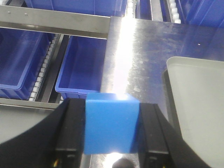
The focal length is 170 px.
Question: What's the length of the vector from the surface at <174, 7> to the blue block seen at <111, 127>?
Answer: Around 62.6 cm, point to point.

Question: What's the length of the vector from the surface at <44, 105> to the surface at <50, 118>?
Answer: Around 93.7 cm, point to point.

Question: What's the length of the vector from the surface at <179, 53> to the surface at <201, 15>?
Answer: Around 16.9 cm, point to point.

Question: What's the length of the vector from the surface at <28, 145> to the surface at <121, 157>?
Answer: Around 23.5 cm, point to point.

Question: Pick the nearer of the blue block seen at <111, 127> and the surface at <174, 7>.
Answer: Closer: the blue block seen at <111, 127>

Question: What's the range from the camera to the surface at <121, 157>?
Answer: That's 27.3 cm.

